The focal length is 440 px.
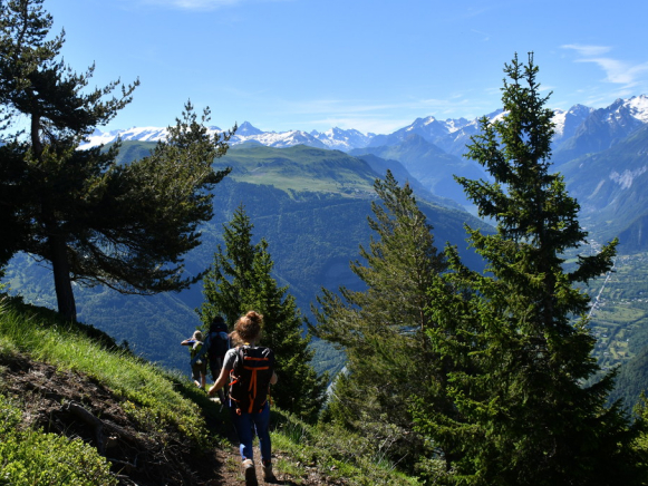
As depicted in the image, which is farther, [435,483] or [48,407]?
[435,483]

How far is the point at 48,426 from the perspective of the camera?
3.74 m

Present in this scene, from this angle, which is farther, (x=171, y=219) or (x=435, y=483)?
(x=171, y=219)

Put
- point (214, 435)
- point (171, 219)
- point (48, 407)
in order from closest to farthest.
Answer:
point (48, 407) < point (214, 435) < point (171, 219)

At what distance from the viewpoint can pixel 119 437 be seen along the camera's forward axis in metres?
4.37

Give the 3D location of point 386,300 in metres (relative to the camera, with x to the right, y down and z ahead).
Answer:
(2.57, 2.41, 18.69)

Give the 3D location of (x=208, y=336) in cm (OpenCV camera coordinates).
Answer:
(-248, 199, 918)

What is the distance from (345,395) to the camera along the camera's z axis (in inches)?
865

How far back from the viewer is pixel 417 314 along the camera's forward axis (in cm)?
1698

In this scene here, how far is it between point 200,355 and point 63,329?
3.50 metres

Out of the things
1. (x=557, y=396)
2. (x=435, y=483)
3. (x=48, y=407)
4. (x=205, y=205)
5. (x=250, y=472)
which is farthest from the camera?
(x=205, y=205)

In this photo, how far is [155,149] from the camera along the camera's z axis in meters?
17.2

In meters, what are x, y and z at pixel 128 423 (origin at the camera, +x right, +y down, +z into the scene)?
(-2.24, 2.06, 4.85)

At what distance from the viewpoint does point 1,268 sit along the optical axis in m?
12.8

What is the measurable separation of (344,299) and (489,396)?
17.6m

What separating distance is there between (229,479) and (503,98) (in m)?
9.90

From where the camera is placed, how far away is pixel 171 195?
1334 cm

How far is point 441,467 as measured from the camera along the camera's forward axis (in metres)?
11.3

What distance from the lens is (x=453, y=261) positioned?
11008mm

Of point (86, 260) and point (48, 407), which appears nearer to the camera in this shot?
point (48, 407)

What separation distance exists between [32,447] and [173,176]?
11.7 metres

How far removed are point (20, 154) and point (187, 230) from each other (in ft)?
17.9

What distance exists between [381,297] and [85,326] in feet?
40.1
